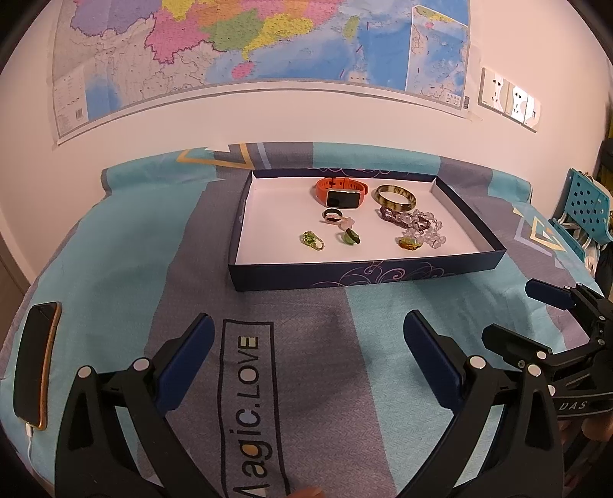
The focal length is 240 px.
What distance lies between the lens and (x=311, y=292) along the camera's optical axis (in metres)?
0.198

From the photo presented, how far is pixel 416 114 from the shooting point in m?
0.351

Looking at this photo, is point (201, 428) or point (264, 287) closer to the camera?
point (201, 428)

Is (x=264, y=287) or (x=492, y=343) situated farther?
(x=264, y=287)

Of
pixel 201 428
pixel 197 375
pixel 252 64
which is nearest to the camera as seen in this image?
pixel 201 428

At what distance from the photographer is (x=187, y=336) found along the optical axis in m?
0.082

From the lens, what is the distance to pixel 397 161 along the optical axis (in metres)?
0.389

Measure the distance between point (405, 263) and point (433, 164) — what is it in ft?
1.028

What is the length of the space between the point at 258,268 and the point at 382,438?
0.153 metres

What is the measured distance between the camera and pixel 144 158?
0.347 meters

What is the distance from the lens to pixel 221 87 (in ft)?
0.994

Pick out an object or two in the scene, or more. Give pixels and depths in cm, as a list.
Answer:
- tray (364, 274): 19.4 cm

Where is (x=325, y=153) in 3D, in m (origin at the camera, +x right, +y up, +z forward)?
(0.030, 0.158, 0.375)

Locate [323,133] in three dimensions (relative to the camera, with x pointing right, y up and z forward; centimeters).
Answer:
(2.6, 19.6, 37.3)

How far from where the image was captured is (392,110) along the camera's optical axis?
34.7 centimetres

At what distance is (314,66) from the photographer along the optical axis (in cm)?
29.5

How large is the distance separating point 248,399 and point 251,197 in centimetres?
24.2

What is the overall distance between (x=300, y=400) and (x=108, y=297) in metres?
0.205
